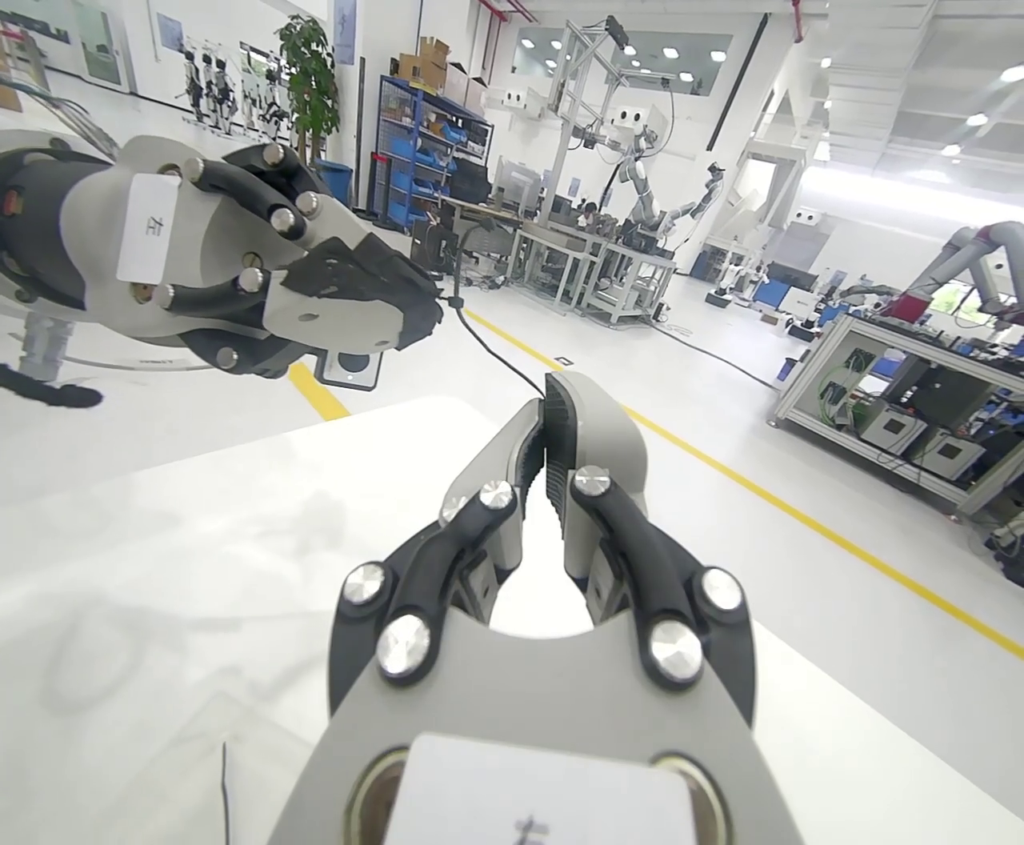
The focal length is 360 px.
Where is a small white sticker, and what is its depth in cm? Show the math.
Position in the image: (150, 194)
Endpoints: (139, 282), (156, 175)
Size in the image = √((156 - 139)² + (282 - 175)²) = 108 px
Actual size ≈ 3.9 cm
Depth = focal length × actual size / size in the image = 360 × 3.9 / 108 = 13.0 cm
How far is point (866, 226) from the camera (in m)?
5.068
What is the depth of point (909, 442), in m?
2.419
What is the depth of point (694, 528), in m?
1.591
